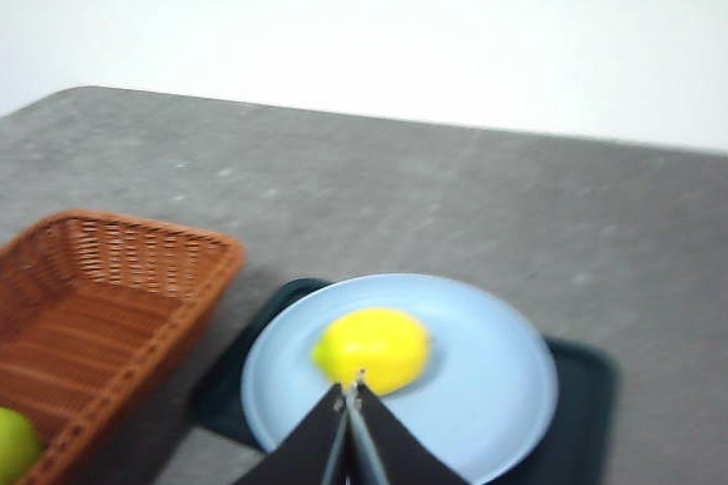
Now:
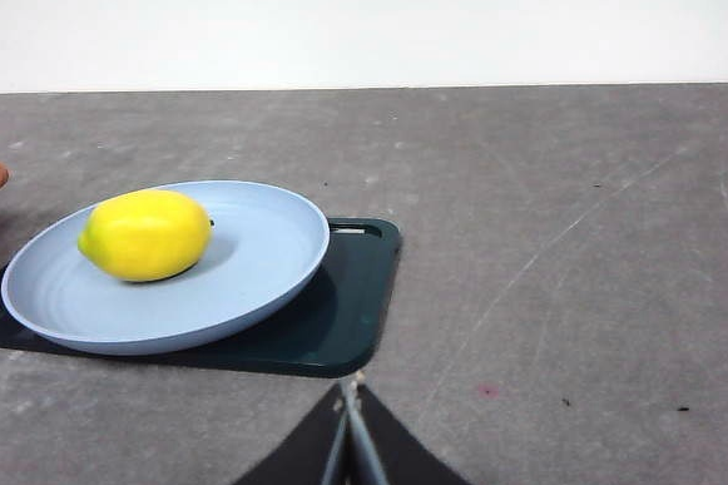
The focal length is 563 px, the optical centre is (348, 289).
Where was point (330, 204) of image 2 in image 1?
[536, 309]
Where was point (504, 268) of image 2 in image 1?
out of view
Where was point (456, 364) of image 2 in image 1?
out of view
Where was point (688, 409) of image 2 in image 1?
out of view
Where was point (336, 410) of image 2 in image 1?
on the gripper
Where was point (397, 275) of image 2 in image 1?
[617, 428]
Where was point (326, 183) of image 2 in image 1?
[531, 275]
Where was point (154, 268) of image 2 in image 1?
[376, 390]
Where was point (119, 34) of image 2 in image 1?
[322, 57]
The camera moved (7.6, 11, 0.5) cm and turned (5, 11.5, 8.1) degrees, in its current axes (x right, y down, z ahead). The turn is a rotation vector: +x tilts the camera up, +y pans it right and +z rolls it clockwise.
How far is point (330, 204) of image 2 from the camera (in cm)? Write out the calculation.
In image 1: (536, 309)
Lens distortion: small
Corrected for the turn = (536, 309) rotated by (-5, -11.5, -8.1) degrees = (422, 339)
Shift in y = 339 − 204 = 135 px
Pixels from centre = 339 − 289 = 50 px
Depth = (focal length × move down − pixels from centre × move ahead) / shift = (563 × 11 − 50 × 0.5) / 135 = (6193 − 25) / 135 = 6168 / 135 = 45.7 cm
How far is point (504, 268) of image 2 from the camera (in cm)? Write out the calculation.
In image 1: out of view, so can't triangulate
Estimated depth ≈ 36.9 cm
